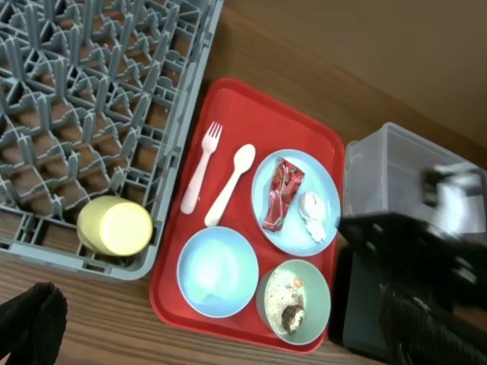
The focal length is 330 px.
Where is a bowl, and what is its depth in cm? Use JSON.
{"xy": [218, 262], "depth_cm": 48.6}
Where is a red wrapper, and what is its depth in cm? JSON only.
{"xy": [288, 175], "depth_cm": 57.2}
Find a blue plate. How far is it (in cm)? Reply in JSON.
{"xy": [293, 239], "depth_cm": 55.4}
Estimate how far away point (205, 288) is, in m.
0.469
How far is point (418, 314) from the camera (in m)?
0.076
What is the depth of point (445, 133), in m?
0.828
